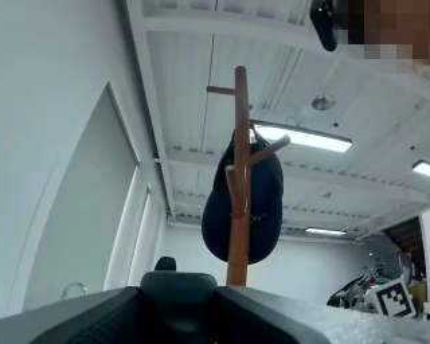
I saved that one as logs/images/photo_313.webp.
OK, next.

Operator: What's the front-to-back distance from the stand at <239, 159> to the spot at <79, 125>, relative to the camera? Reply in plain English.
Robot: About 0.60 m further away.
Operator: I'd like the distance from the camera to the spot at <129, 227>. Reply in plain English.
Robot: It's about 2.44 m away.
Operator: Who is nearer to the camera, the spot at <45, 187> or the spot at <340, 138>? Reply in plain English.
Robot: The spot at <45, 187> is closest.
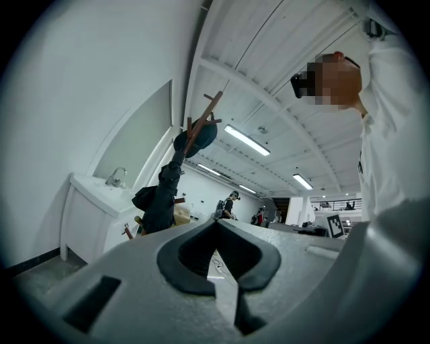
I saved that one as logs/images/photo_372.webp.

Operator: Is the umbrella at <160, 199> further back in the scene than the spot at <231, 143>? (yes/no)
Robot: no
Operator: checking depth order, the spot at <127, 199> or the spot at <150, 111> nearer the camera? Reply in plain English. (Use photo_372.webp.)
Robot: the spot at <127, 199>
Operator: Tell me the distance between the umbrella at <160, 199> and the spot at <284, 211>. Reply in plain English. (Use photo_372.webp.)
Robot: It comes to 6.69 m.
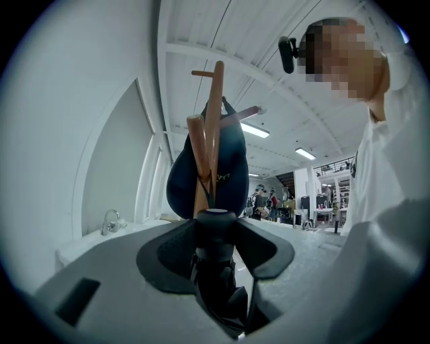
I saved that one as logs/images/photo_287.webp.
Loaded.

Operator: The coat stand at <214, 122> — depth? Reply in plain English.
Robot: Roughly 0.19 m from the viewpoint.
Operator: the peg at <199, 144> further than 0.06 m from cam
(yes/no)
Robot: yes
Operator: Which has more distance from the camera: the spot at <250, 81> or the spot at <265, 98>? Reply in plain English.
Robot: The spot at <265, 98> is the farther one.
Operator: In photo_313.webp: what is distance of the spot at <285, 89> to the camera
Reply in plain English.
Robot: The spot at <285, 89> sits about 1.96 m away.
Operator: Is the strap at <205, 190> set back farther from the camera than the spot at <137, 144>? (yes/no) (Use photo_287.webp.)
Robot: no
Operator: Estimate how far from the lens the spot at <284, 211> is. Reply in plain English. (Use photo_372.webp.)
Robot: 4.98 m.
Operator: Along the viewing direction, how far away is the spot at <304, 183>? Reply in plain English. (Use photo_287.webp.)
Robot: The camera is 4.15 m from the spot at <304, 183>.
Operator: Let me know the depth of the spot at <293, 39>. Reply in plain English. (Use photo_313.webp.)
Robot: The camera is 1.32 m from the spot at <293, 39>.
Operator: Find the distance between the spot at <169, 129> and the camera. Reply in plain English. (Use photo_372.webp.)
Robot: I'd estimate 2.55 m.
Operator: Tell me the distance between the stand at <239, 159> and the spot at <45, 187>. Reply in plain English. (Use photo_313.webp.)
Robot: Best guess: 0.91 m.
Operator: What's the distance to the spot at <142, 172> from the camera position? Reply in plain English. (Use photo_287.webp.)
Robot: That's 1.96 m.
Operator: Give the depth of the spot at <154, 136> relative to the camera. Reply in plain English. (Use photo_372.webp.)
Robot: The depth is 1.93 m.
